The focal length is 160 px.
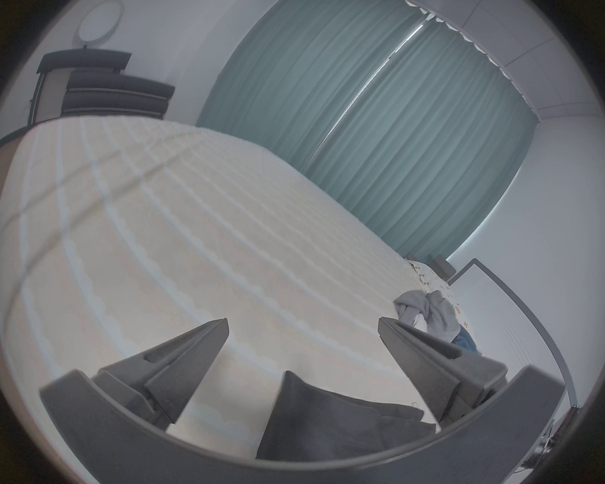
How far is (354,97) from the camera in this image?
3.643ft

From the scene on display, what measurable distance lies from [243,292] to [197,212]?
0.169 m

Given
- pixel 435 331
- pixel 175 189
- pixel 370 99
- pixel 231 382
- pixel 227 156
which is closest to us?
pixel 231 382

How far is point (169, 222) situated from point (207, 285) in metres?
0.121

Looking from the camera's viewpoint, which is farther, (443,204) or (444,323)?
(443,204)

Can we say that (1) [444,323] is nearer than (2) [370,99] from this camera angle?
Yes

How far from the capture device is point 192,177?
0.319m

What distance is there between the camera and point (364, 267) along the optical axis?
0.528 metres

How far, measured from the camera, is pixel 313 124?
1.308 m

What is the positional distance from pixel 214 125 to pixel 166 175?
1.969 metres

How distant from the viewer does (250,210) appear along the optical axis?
368 millimetres

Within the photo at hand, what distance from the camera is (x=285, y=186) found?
68.2 centimetres

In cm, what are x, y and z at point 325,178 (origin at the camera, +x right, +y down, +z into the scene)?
(21.4, -60.2, 146.0)

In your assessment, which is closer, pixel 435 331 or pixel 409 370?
pixel 409 370

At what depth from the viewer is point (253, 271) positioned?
0.245 meters

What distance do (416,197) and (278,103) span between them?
1.599 metres

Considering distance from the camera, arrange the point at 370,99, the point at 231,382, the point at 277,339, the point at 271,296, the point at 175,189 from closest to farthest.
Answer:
1. the point at 231,382
2. the point at 277,339
3. the point at 271,296
4. the point at 175,189
5. the point at 370,99

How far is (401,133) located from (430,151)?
305mm

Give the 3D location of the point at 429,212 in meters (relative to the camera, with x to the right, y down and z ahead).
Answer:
(1.195, -0.284, 1.281)

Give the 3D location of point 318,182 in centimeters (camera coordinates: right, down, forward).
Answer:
(15.2, -56.6, 149.4)

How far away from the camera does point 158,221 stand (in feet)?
0.637

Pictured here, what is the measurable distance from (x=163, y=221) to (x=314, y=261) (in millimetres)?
303

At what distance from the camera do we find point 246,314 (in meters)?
0.187
